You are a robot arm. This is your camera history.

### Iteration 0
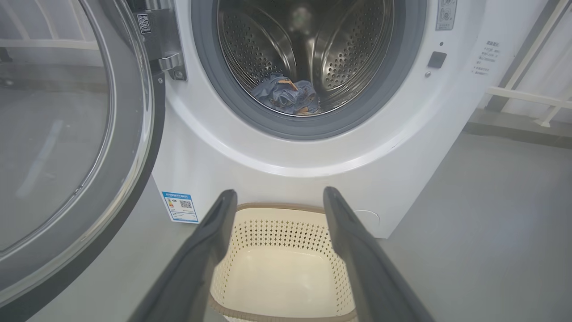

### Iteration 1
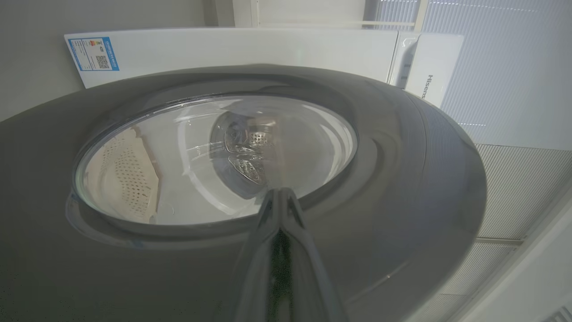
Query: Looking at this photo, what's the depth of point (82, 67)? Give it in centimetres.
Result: approx. 44.3 cm
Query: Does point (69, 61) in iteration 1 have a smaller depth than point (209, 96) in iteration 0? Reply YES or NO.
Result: NO
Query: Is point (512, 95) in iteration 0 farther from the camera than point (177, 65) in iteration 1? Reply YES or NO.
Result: YES
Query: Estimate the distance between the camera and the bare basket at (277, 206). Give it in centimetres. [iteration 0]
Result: approx. 45.2 cm
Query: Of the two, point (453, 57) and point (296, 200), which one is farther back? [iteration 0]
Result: point (296, 200)
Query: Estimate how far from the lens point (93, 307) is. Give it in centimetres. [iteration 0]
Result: approx. 37.7 cm
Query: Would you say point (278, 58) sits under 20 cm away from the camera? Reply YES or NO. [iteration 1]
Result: NO
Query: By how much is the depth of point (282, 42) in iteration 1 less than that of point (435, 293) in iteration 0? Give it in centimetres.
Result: 7.0 cm
